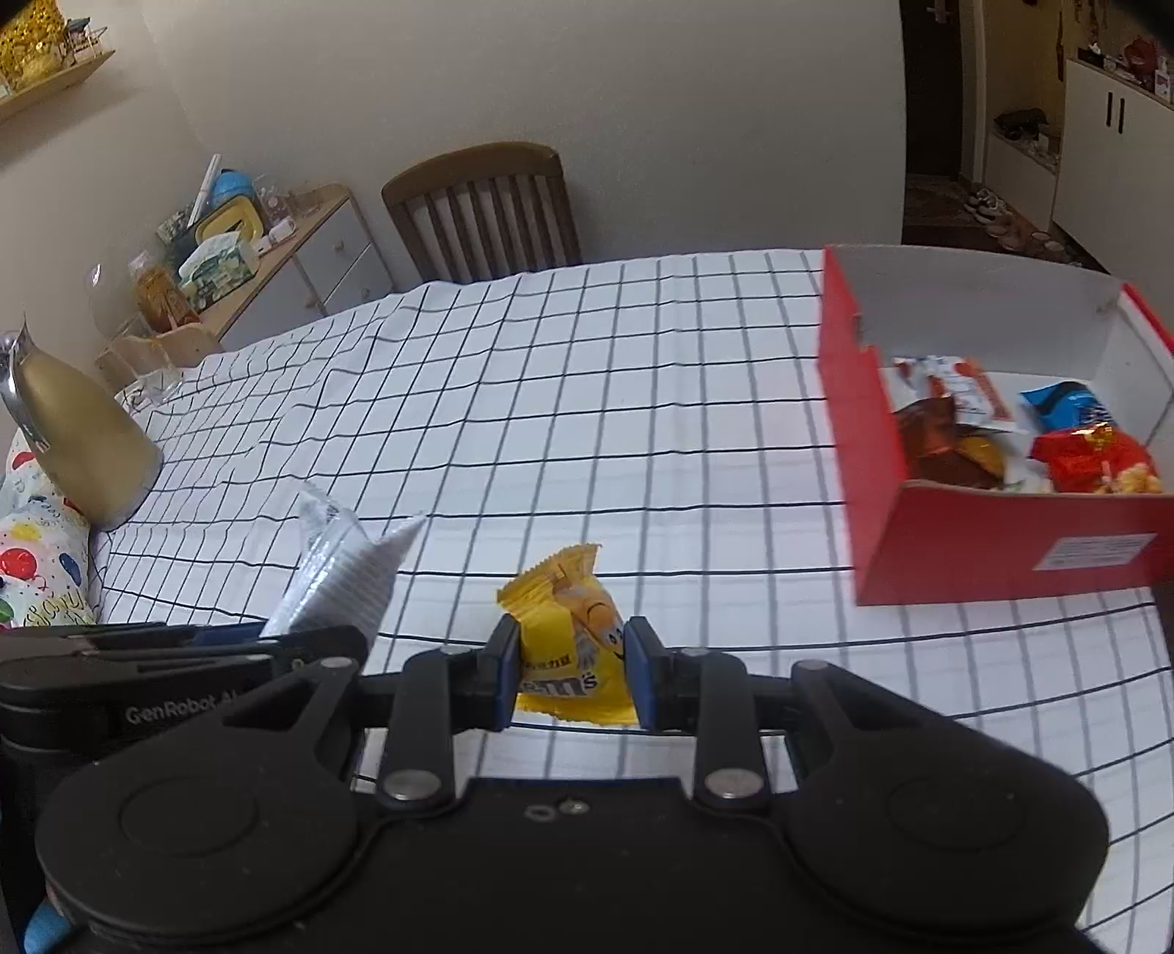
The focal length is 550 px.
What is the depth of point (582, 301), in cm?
50.8
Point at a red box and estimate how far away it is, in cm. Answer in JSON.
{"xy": [972, 289], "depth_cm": 29.2}
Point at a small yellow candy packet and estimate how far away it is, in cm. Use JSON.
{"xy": [572, 627], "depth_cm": 13.1}
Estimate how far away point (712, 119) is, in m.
0.903
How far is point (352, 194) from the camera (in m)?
1.070
